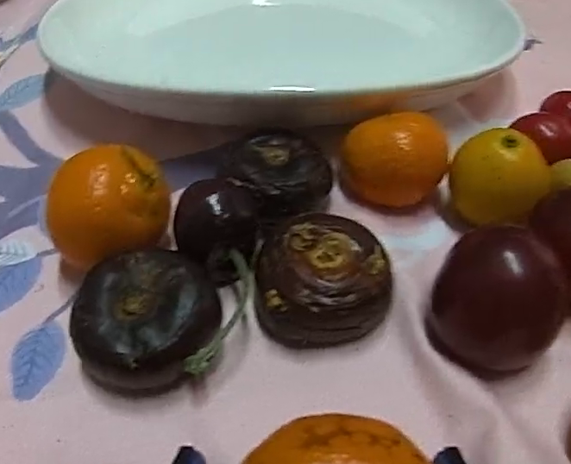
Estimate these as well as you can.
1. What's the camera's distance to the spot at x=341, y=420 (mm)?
about 99 mm
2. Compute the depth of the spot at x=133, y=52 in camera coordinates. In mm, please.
about 273 mm
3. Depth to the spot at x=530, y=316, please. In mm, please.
about 121 mm
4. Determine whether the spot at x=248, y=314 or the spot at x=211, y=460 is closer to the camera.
the spot at x=211, y=460
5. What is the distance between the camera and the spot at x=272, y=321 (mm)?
about 142 mm
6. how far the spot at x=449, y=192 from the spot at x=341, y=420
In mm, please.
about 104 mm
